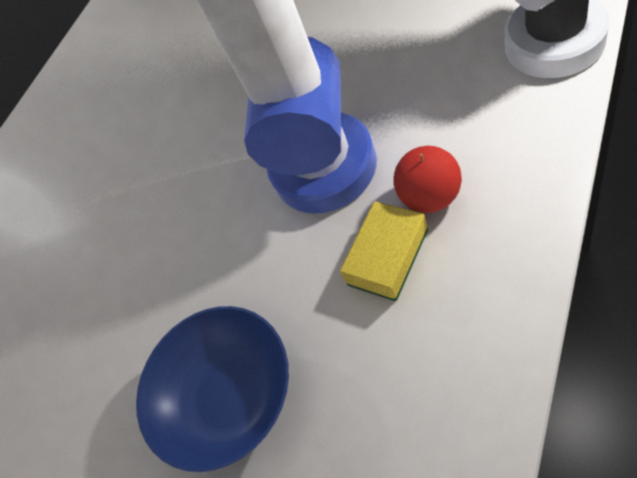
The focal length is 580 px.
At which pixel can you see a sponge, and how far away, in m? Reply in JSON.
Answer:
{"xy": [384, 250], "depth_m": 0.582}

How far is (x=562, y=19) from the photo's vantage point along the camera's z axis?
618mm

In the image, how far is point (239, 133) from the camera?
2.537 feet

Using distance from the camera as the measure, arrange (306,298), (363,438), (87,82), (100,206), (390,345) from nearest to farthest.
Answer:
(363,438)
(390,345)
(306,298)
(100,206)
(87,82)

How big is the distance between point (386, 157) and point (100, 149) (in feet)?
1.406

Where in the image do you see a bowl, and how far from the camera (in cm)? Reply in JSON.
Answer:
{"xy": [212, 389], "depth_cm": 59.5}

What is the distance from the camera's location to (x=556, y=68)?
0.647m

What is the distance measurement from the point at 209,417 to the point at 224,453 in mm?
49

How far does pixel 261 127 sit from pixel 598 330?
42.00 inches

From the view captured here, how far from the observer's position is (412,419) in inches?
20.68

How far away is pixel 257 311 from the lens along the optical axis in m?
0.630

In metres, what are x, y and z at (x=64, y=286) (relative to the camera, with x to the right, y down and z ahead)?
(-0.319, 0.060, 0.731)

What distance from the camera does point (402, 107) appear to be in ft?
2.334

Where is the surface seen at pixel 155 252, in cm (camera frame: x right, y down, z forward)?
(-20.0, 1.6, 71.4)

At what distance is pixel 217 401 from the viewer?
586 mm

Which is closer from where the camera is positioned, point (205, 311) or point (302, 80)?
point (302, 80)

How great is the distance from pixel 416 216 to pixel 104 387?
387 mm

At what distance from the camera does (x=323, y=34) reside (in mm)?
821

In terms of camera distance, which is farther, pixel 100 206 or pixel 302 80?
pixel 100 206
